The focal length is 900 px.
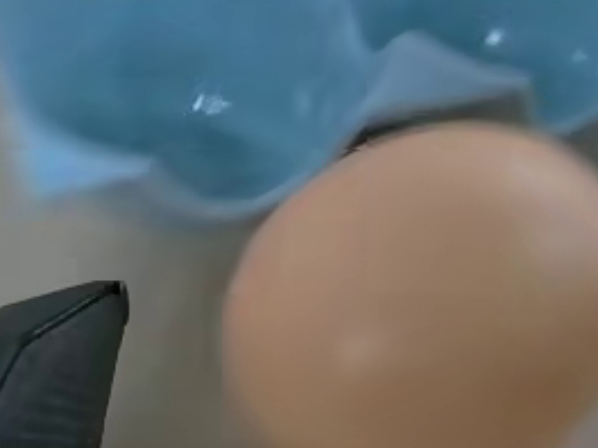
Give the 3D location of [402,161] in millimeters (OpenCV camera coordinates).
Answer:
(11, -6, 91)

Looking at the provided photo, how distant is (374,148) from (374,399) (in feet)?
0.086

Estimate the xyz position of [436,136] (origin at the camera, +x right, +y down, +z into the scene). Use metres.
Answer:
(0.014, -0.009, 0.092)

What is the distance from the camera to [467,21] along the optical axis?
0.441ft

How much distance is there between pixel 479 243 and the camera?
0.086 m

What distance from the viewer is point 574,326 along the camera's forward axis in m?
0.086

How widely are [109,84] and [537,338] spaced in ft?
0.231

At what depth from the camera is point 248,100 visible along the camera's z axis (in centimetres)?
12.7

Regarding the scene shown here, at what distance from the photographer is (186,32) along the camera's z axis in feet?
0.408

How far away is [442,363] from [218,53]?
2.37 inches

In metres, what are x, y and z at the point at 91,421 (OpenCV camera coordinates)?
(-0.020, 0.020, 0.089)

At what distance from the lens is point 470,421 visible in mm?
86

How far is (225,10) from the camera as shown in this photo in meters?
0.122

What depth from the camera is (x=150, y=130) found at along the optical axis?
0.418ft

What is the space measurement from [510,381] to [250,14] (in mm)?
63

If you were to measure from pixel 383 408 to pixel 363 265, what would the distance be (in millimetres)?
14

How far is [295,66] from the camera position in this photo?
0.124m
